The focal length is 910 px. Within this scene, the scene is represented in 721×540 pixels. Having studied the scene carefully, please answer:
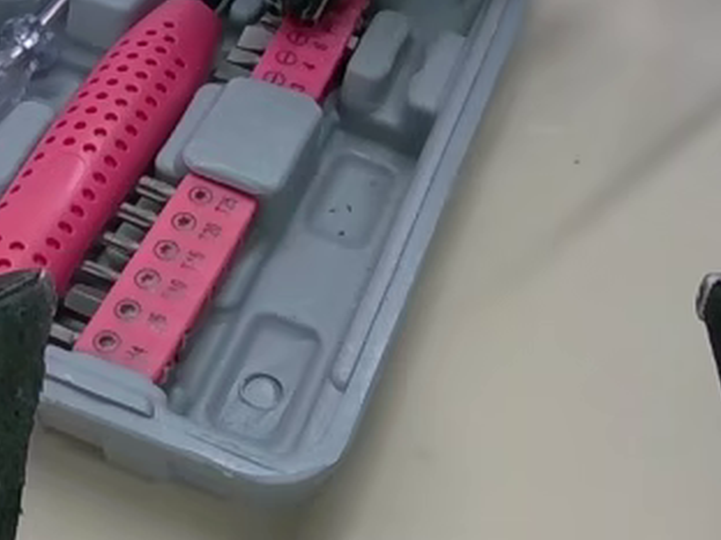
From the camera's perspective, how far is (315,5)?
0.210 m

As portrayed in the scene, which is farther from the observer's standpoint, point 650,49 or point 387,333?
point 650,49

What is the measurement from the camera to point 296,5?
212 millimetres

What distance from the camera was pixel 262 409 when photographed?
15.2cm

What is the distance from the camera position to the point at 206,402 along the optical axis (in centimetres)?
15.3

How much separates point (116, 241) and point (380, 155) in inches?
2.41

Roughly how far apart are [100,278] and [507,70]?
121 millimetres

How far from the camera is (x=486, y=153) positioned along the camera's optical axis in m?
0.212

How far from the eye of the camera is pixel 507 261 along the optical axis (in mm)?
189

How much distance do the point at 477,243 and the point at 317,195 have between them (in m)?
0.035

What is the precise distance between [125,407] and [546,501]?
72 mm

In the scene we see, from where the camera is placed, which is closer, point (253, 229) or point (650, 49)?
point (253, 229)

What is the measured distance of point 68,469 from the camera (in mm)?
145

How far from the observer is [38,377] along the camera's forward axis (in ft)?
0.311

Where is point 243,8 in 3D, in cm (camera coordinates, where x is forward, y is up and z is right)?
(22.1, 6.2, -2.8)

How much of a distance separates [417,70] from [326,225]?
5.4 centimetres

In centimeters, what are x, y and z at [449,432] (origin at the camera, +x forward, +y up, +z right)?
(15.9, -2.9, 1.6)

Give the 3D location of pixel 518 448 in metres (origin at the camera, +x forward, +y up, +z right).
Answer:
(0.158, -0.032, 0.028)

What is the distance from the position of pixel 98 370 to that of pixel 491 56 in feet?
0.394

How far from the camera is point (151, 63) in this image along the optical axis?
194mm
